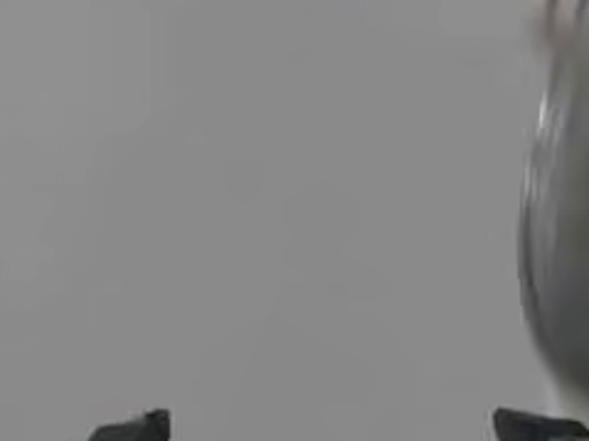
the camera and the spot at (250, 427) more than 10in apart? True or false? true
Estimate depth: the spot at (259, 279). 23.9in
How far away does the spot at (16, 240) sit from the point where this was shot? 24.4in
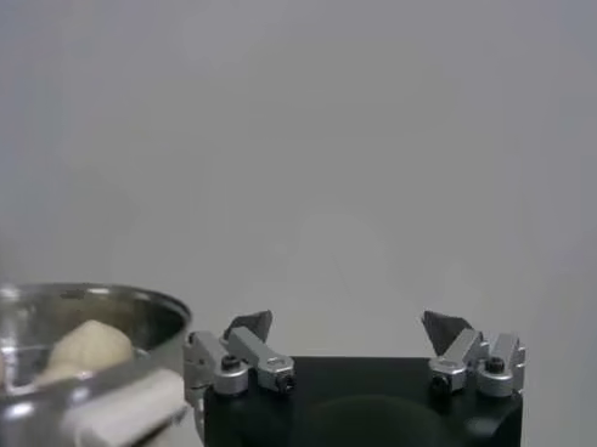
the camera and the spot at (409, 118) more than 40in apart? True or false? false
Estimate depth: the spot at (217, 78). 26.8in
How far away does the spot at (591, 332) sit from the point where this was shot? 17.3in
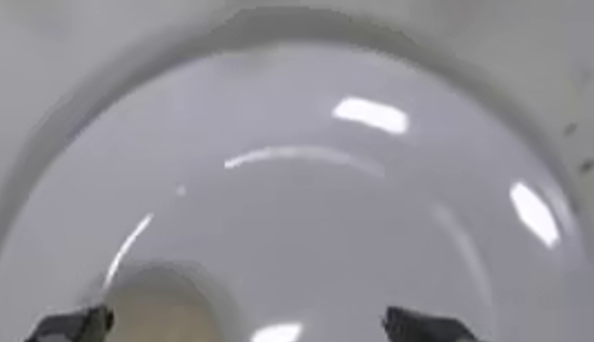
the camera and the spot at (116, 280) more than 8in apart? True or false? true
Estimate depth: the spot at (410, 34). 16.0in
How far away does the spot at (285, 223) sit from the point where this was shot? 15.1in
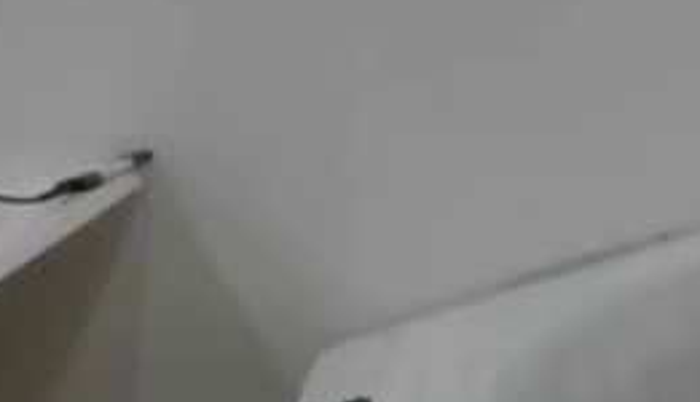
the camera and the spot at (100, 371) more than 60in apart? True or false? false
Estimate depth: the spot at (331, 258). 32.3in
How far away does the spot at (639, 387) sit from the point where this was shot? 21.3in
